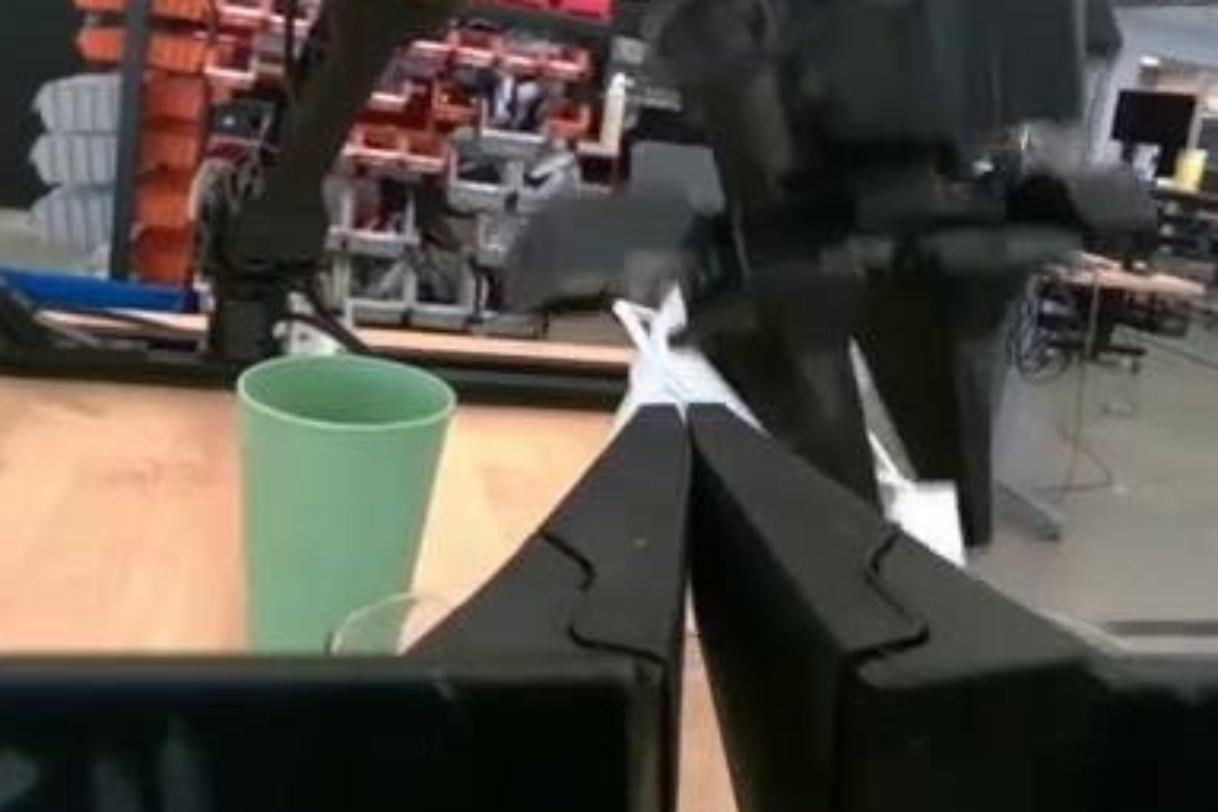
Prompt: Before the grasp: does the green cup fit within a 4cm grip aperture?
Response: No

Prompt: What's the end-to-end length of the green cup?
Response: 10.9cm

